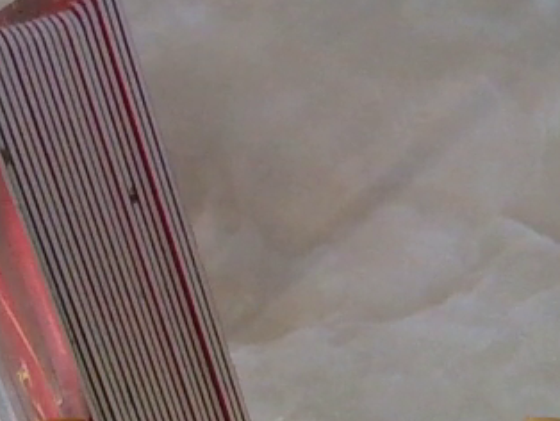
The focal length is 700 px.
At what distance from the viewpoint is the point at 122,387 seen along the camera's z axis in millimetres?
88

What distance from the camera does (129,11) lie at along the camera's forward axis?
15.4cm

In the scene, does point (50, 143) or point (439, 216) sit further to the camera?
point (439, 216)

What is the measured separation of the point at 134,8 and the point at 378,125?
62mm

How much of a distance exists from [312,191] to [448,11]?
53 millimetres

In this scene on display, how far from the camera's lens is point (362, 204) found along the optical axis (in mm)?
170

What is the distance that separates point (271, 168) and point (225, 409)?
0.08 m

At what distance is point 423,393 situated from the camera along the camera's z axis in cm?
18.5

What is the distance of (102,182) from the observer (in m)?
0.08

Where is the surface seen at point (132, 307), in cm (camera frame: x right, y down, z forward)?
(-1.8, 1.2, 8.7)

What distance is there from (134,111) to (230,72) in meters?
0.08

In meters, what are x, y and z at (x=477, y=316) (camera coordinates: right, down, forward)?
(0.051, 0.027, 0.181)

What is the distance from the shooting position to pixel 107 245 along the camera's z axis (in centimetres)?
8.4

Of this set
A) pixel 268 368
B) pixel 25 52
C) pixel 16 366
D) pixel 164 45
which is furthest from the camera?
pixel 268 368

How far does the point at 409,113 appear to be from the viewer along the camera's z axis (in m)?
0.17

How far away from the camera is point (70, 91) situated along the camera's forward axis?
8.0 cm

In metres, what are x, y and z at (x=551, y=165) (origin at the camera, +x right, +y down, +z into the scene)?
(0.068, -0.011, 0.173)

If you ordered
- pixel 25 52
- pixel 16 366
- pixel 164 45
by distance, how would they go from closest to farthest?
pixel 25 52
pixel 16 366
pixel 164 45

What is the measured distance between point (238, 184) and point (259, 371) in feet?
0.16

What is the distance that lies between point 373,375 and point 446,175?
0.180 ft

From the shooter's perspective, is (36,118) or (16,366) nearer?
(36,118)

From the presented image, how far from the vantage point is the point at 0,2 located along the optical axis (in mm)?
151

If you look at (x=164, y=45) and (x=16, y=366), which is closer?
(x=16, y=366)
